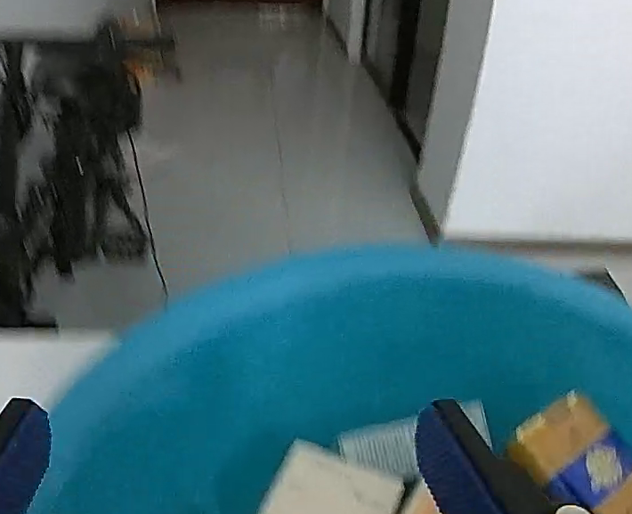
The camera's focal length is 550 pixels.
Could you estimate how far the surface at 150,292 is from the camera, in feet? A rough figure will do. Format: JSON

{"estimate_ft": 4}

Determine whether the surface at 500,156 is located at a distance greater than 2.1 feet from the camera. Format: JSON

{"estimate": true}

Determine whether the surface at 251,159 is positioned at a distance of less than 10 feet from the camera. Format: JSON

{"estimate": true}

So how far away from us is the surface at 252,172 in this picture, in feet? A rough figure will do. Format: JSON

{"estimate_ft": 6}

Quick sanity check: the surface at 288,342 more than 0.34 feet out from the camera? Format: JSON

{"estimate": true}

